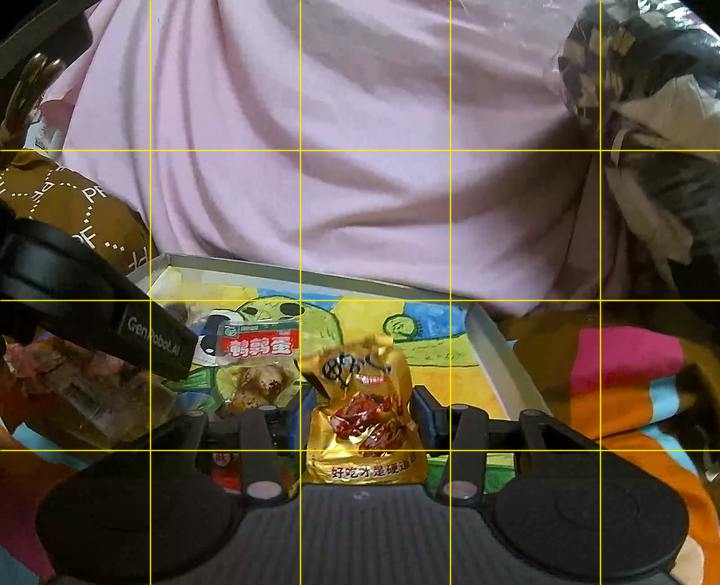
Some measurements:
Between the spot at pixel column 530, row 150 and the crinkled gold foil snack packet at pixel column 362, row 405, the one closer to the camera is the crinkled gold foil snack packet at pixel column 362, row 405.
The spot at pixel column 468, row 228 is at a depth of 36.6 cm.
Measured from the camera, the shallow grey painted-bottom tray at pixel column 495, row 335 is 28.9 cm away.
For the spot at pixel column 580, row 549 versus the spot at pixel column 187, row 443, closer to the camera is the spot at pixel column 580, row 549.
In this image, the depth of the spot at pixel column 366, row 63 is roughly 32.9 cm.
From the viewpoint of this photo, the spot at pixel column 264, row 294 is 33.8 cm away.
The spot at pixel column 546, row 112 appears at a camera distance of 32.9 cm.
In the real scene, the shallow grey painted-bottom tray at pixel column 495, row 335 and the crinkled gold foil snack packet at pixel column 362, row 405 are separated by 19.6 cm, point to point.
